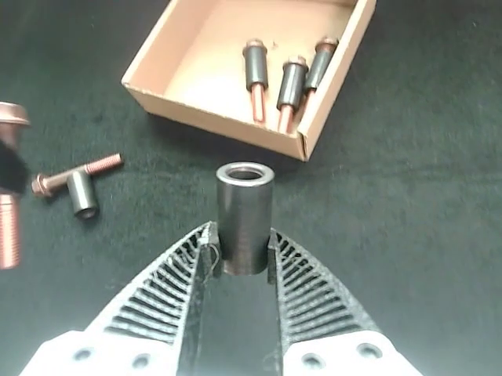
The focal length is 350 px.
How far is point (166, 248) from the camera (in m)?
0.27
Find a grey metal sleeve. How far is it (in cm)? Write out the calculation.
Pixel: (245, 213)
Endpoints: (244, 161), (248, 274)
Apparent span = sqrt((248 - 244)^2 + (274 - 161)^2) = 113 px
Actual span ≈ 4.0 cm
Depth = focal length * actual span / apparent span = 350 * 4.0 / 113 = 12.4 cm
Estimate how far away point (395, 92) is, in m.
0.27
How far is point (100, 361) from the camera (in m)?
0.07
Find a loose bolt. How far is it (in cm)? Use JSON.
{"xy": [58, 181], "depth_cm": 29.6}
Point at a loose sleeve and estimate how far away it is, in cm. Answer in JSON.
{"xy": [81, 194], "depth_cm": 28.3}
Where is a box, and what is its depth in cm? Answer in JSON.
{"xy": [208, 116], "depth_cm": 26.7}
